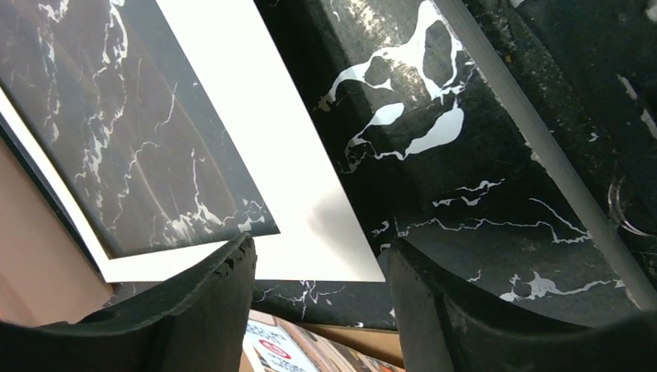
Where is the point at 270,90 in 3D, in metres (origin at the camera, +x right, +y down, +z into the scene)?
(-0.024, -0.038, 0.162)

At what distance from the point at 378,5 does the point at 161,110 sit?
6.04 inches

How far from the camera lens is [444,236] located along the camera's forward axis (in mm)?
148

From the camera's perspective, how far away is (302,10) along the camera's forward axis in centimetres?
13.9

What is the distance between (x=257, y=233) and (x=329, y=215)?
0.07m

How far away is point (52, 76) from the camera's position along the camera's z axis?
0.30 m

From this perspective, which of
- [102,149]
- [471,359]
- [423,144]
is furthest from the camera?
[102,149]

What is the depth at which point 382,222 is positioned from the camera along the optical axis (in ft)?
0.54

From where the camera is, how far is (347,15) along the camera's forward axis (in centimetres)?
13.0

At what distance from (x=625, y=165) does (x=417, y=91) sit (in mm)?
60

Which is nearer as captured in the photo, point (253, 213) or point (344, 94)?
point (344, 94)

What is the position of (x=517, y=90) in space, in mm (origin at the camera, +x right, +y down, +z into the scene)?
(53, -27, 112)

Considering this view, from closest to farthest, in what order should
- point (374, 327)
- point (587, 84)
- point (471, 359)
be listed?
point (471, 359)
point (587, 84)
point (374, 327)

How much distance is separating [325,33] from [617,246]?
113mm

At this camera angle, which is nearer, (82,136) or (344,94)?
(344,94)

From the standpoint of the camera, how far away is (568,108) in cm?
10.6

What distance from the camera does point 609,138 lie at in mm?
104

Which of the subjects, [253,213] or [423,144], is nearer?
[423,144]

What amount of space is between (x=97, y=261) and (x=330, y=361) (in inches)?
13.92

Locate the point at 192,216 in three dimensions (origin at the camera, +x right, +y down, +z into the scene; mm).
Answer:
(-92, 21, 268)

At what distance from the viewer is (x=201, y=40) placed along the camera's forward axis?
17.5cm

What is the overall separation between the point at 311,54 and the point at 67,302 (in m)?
0.47

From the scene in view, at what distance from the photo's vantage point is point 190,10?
0.554 feet
